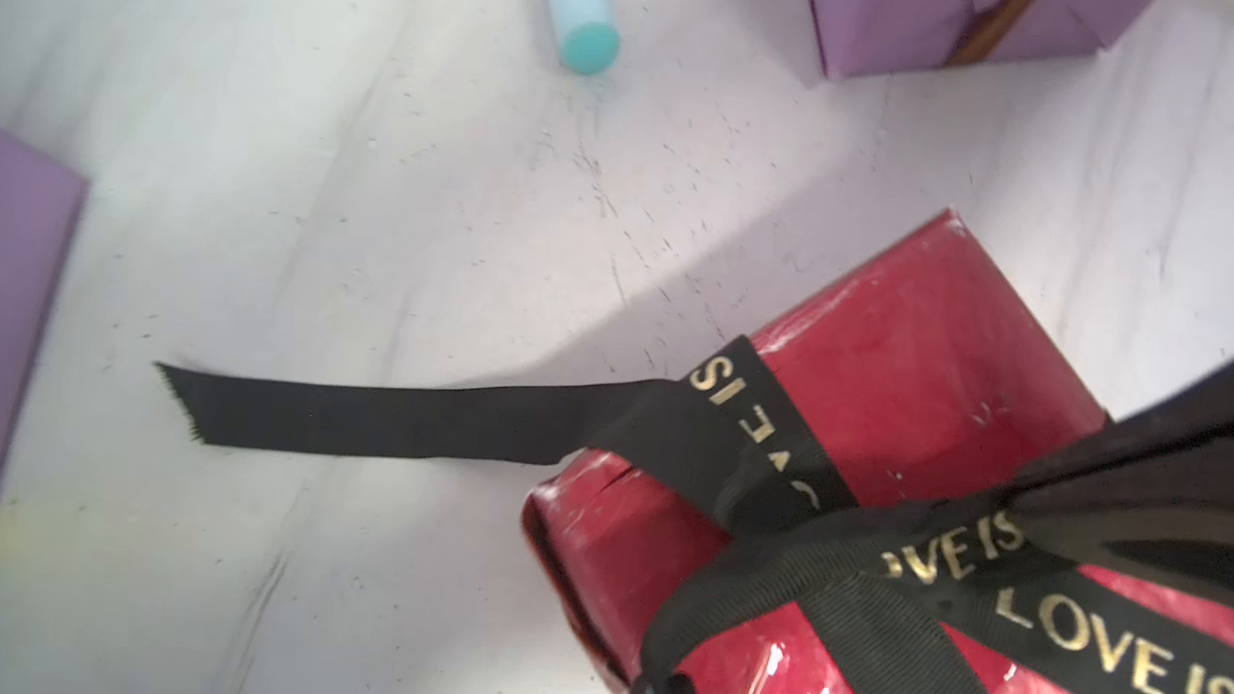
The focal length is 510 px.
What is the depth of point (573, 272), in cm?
20.7
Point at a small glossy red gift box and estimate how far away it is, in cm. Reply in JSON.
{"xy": [923, 374], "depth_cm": 12.6}
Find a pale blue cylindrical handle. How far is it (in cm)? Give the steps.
Position in the image: (587, 36)
Opposite edges: (554, 26), (611, 13)
Size in the image = sqrt((611 - 554)**2 + (26 - 13)**2) = 58 px
Actual size ~ 2.4 cm
Depth = focal length * actual size / size in the image = 510 * 2.4 / 58 = 21.1 cm
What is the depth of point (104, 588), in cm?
17.8
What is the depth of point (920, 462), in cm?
12.2
